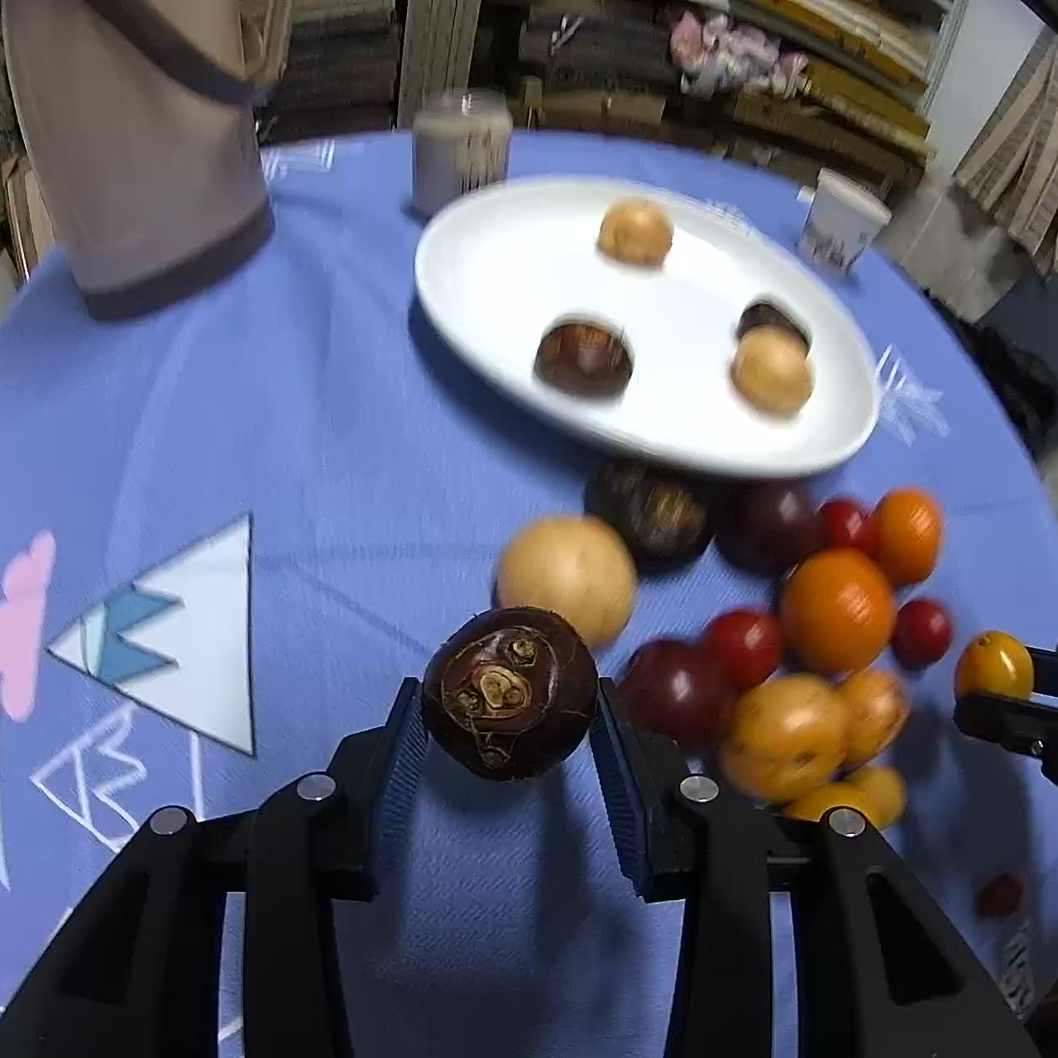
Question: Sliding the paper cup toward the dark brown round fruit at (500, 729)? Push it left or right, as the camera sees it?
Answer: Left.

Question: False or true: from the camera, it is false that the dark brown round fruit at (500, 729) is right of the paper cup?
Answer: True.

